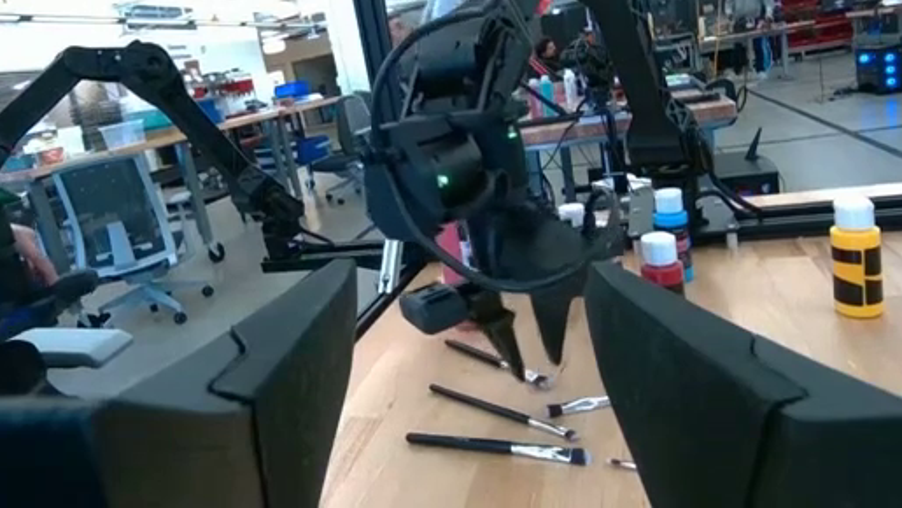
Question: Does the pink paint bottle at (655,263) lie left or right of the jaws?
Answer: right

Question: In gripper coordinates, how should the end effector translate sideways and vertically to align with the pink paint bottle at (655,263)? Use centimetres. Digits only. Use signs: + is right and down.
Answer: (18.0, 16.8)

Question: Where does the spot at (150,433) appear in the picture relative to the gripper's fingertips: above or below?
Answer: Below.

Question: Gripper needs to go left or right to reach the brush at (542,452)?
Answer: right

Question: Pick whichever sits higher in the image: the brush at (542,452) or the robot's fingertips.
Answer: The robot's fingertips.

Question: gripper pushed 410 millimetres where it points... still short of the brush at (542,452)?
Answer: Nope.

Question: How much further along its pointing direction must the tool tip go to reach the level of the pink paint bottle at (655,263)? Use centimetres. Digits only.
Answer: 32.4

